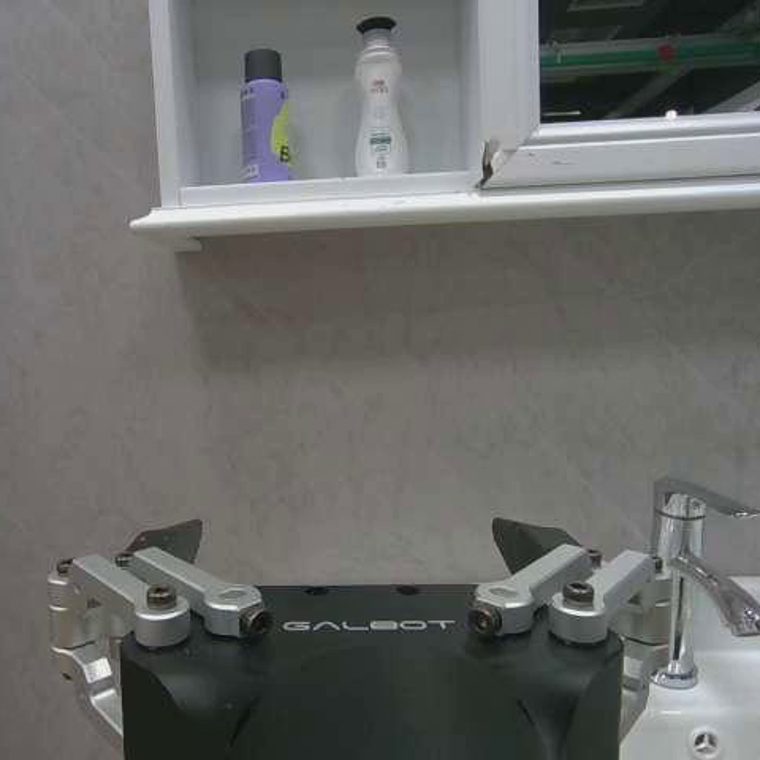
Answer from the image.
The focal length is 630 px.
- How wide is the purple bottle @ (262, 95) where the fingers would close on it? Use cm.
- About 4.0 centimetres across.
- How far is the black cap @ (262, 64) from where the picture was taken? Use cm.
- 55.4 centimetres, roughly.
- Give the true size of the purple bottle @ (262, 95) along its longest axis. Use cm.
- Looks like 11.8 centimetres.
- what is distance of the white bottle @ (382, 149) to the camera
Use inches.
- About 22.1 inches.
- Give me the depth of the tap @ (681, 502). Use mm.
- That's 544 millimetres.
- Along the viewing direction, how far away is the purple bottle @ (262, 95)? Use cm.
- The camera is 55.4 centimetres from the purple bottle @ (262, 95).
